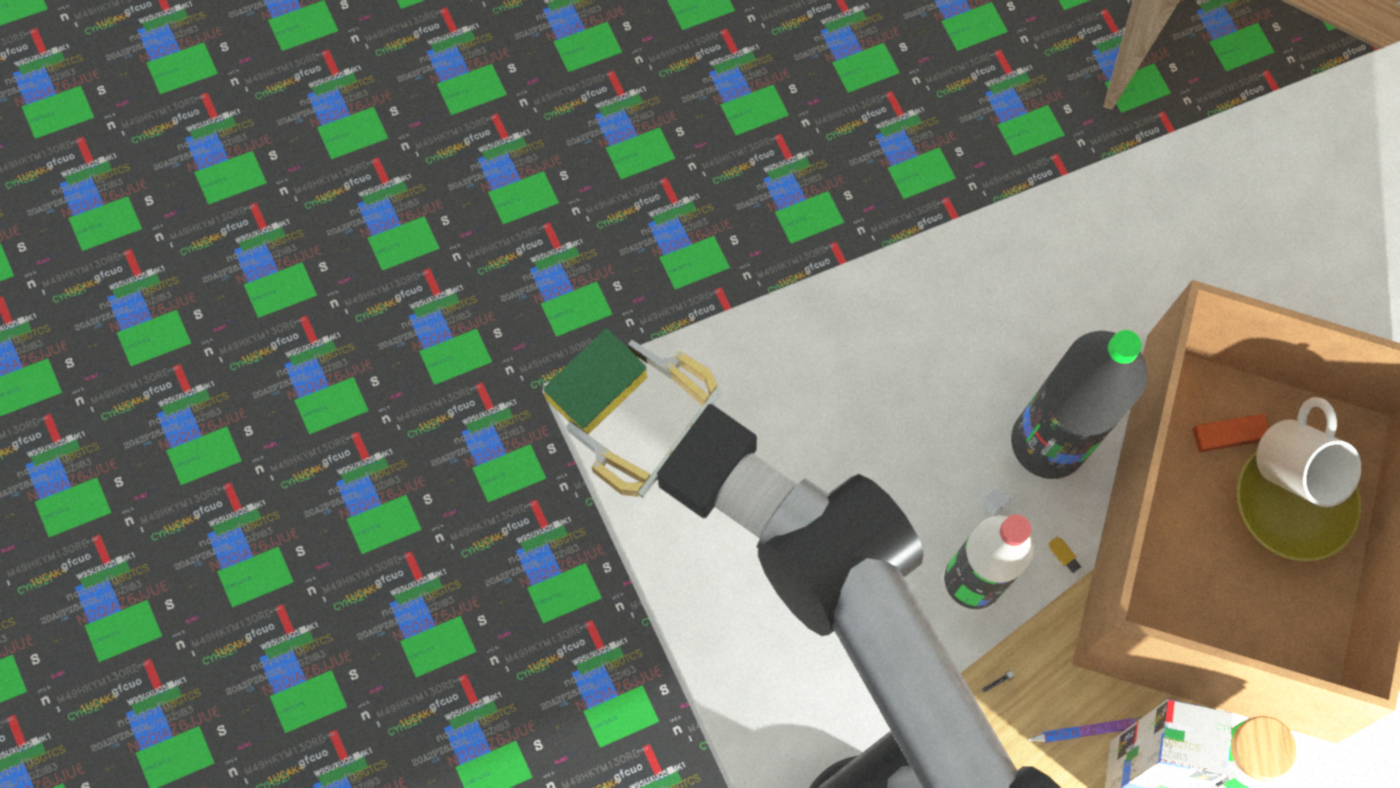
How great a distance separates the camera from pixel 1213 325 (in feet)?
8.90

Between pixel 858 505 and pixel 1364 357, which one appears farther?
pixel 1364 357

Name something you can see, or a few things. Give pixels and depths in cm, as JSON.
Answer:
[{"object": "mug", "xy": [1309, 458], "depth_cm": 262.9}, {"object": "marker", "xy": [1085, 730], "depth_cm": 262.9}]

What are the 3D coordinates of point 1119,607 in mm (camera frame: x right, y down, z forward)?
(428, 218, 2512)

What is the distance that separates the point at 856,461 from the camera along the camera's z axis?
2.71 metres

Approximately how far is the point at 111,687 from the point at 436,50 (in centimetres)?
103.8

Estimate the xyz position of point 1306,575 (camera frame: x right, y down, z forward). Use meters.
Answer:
(0.671, 0.201, 2.727)

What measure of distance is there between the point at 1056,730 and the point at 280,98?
156.8cm

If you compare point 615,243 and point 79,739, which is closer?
point 79,739

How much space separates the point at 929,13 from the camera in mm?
3731

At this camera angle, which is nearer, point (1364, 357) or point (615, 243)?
point (1364, 357)

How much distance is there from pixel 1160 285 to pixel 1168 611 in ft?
1.27

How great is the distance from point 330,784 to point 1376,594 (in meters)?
1.38

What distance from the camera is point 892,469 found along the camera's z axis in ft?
8.91

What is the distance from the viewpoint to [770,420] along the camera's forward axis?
2718 mm

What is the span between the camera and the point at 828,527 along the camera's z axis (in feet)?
7.64

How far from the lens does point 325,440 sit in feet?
11.14

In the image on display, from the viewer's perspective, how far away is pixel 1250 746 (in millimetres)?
2502
